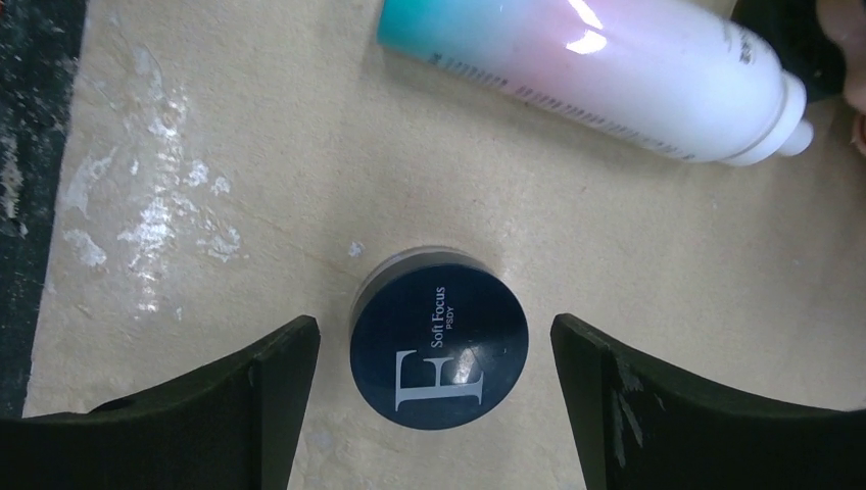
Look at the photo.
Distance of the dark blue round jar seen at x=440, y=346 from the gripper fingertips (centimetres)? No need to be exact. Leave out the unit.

1

